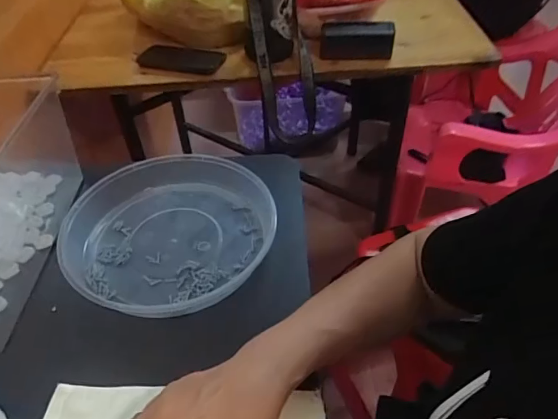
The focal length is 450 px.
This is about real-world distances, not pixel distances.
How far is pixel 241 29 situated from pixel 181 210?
20.57 inches

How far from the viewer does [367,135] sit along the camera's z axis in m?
1.886

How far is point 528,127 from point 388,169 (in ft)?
1.582

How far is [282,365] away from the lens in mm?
324

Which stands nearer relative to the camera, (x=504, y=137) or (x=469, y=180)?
(x=504, y=137)

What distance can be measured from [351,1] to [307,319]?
679mm

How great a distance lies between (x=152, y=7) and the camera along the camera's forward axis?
0.912m

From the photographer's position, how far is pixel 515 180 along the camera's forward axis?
4.128ft

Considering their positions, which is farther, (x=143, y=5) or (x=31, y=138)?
(x=143, y=5)

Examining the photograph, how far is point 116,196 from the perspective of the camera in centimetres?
55.3

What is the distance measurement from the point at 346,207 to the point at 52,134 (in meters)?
1.200

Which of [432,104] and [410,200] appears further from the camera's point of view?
[432,104]

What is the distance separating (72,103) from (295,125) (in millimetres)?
1054

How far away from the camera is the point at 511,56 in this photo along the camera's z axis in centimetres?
140.2

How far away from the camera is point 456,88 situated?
152.5 centimetres

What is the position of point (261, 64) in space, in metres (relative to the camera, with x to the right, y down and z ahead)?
(-0.033, -0.265, 0.832)

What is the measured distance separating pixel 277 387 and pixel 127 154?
3.446 feet

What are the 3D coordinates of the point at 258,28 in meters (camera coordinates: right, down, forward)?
(-0.038, -0.314, 0.795)

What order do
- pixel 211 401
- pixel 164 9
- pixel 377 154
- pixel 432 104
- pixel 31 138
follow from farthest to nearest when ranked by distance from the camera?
pixel 377 154
pixel 432 104
pixel 164 9
pixel 31 138
pixel 211 401

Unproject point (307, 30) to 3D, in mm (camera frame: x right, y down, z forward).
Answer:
(54, -340, 877)

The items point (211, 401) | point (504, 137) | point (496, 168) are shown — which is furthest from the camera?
point (496, 168)

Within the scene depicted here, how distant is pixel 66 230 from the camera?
50.0 cm

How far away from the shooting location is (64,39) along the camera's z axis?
995 millimetres
